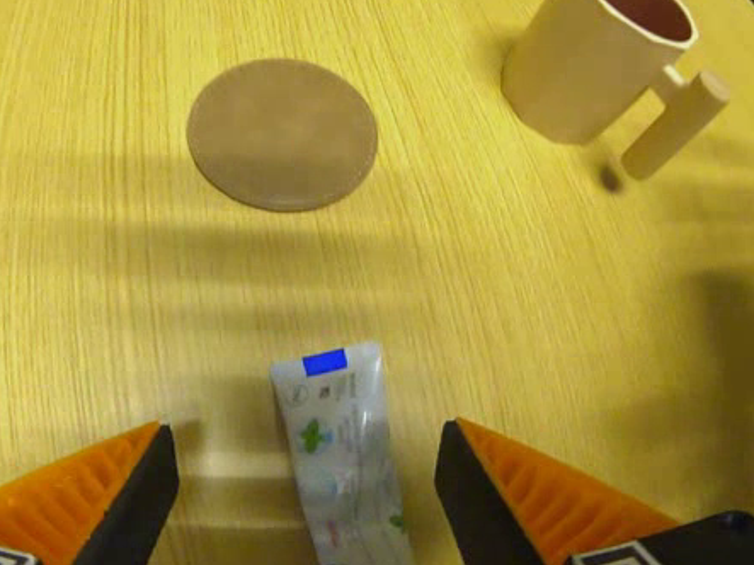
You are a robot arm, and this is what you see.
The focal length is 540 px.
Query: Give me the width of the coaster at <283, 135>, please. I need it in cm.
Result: Close to 8.9 cm.
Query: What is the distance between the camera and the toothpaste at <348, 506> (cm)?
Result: It's 16.9 cm away.
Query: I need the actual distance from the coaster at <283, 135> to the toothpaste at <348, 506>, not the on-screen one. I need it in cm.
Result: That's roughly 17.9 cm.
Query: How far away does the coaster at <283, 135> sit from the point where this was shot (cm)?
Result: The coaster at <283, 135> sits about 24.3 cm away.
